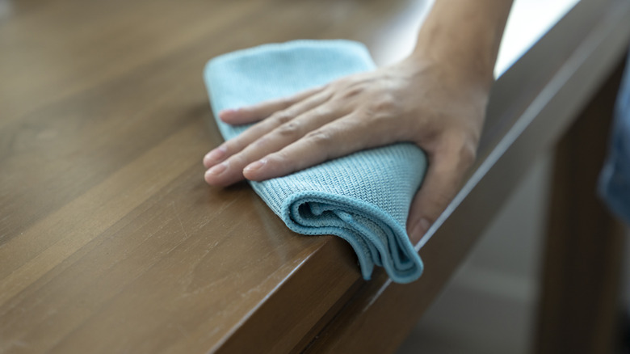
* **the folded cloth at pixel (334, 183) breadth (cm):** 11.0
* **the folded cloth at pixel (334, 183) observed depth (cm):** 55.7
